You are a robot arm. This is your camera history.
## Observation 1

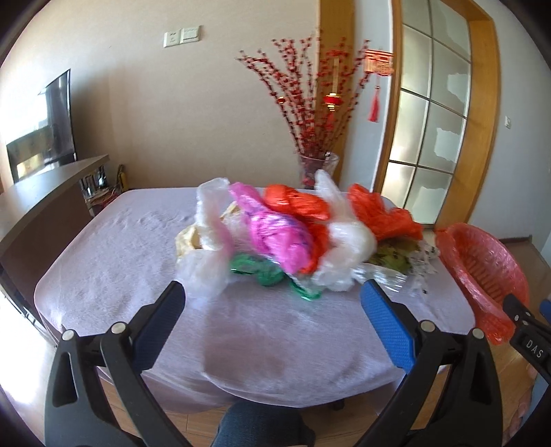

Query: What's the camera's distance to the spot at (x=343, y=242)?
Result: Roughly 207 millimetres.
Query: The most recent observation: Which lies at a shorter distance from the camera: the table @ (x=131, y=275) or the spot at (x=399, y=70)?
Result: The table @ (x=131, y=275).
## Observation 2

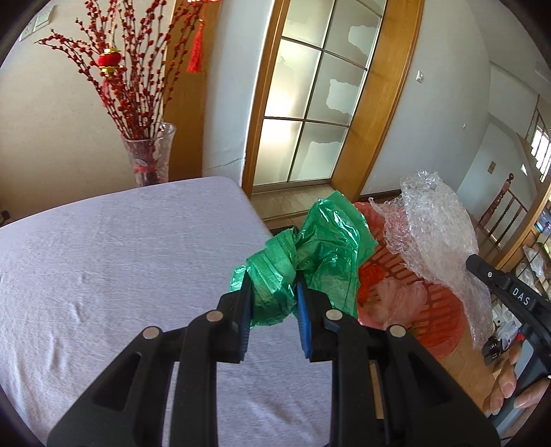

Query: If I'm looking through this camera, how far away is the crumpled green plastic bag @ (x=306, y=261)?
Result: Roughly 119 millimetres.
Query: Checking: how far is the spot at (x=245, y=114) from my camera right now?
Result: Roughly 792 millimetres.
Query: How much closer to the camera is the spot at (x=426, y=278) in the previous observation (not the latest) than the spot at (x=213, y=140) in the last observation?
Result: 554 millimetres.
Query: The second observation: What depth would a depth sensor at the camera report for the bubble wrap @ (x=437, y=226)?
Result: Roughly 169 millimetres.
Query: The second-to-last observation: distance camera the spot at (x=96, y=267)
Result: Roughly 237 millimetres.
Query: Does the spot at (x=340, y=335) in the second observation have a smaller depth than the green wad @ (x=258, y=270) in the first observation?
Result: Yes.
